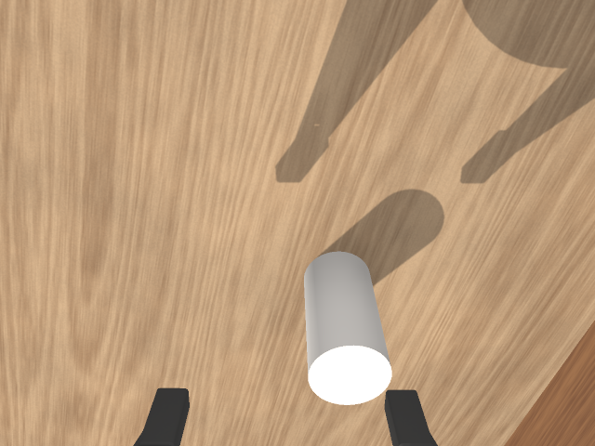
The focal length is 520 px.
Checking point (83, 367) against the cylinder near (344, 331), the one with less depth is the cylinder near (344, 331).
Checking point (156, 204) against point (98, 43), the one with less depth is point (98, 43).
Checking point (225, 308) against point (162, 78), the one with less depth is point (162, 78).
